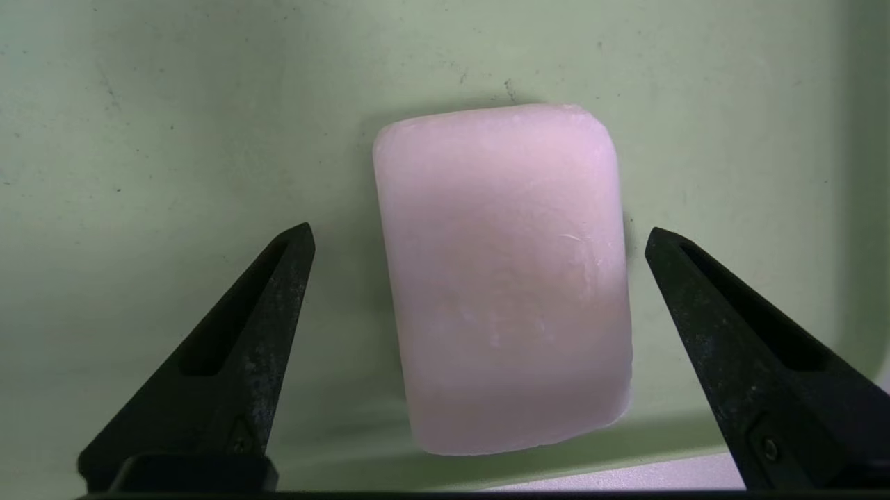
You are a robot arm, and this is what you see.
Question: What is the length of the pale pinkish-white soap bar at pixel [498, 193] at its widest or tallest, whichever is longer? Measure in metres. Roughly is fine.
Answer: 0.08

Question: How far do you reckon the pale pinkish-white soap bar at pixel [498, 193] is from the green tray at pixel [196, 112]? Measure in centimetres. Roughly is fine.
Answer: 9

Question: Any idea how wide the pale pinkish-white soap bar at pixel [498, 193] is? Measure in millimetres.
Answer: 58

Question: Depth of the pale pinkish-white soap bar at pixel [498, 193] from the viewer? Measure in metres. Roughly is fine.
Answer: 0.11

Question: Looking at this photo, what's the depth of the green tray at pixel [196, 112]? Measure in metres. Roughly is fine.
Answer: 0.12

